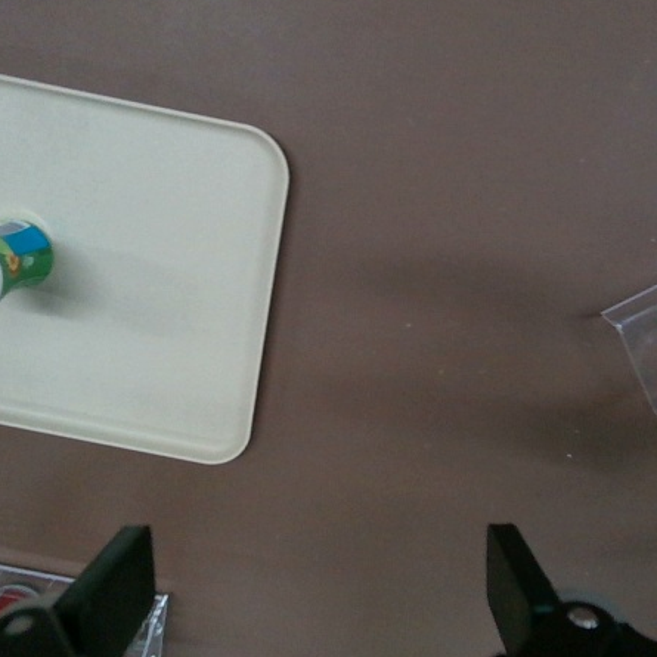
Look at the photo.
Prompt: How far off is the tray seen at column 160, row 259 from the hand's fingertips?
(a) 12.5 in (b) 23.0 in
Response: (a)

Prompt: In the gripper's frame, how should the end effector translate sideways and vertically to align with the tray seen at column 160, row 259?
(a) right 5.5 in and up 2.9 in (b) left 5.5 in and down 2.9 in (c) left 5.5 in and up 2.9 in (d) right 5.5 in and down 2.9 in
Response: (c)

